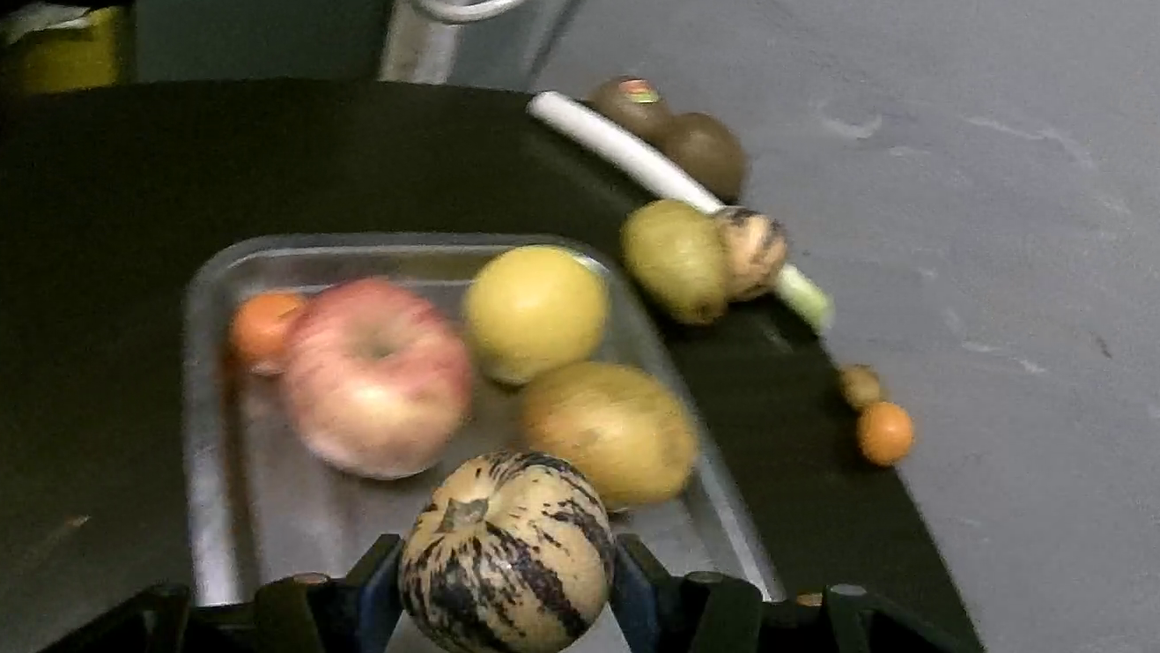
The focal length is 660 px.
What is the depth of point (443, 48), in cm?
65.4
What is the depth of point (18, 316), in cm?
22.4
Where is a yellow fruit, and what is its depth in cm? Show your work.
Pixel: (611, 419)
Endpoints: (542, 375), (684, 483)
Span in pixels = √((684 - 542)² + (483 - 375)²) = 178 px
Physical span ≈ 6.4 cm
Distance from the camera = focal length × physical span / span in pixels = 660 × 6.4 / 178 = 23.7 cm
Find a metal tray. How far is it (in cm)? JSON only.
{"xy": [269, 515], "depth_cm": 21.3}
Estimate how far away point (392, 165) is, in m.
0.351
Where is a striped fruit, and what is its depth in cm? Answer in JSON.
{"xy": [508, 554], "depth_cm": 12.0}
